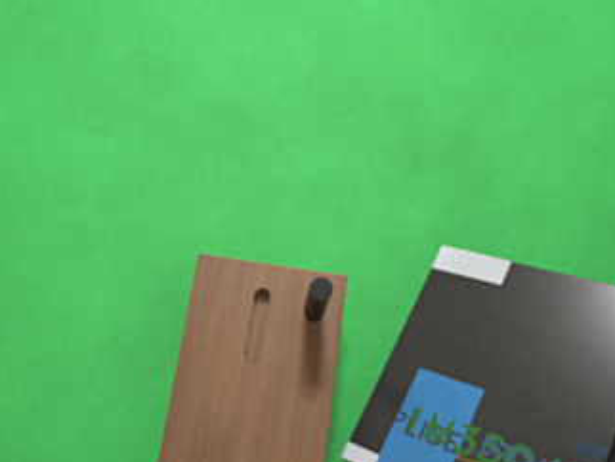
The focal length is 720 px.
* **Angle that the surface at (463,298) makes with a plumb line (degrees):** 62
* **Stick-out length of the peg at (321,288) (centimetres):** 2.9
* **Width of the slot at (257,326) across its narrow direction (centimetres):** 0.6
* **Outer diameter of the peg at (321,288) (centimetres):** 0.8
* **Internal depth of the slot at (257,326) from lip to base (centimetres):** 0.5
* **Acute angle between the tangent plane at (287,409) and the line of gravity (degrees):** 90
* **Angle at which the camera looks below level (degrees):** 67
